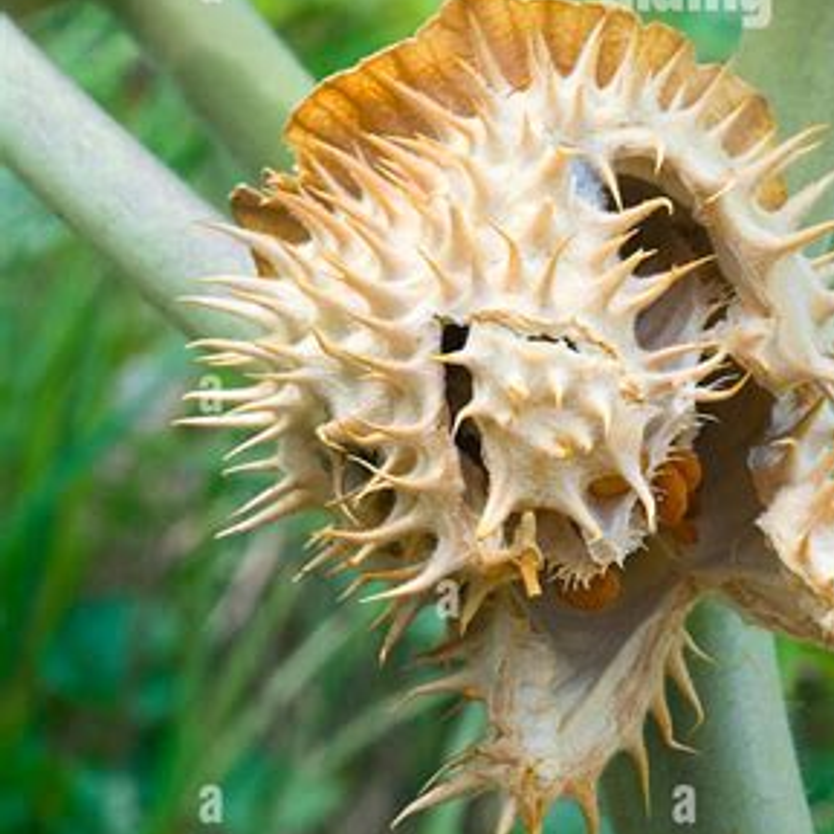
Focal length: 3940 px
What's the camera's distance to the spiny seed pod at <557, 372>?
(1) 9.9 in
(2) 20.7 in
(3) 6.8 in
(4) 14.3 in
(1)
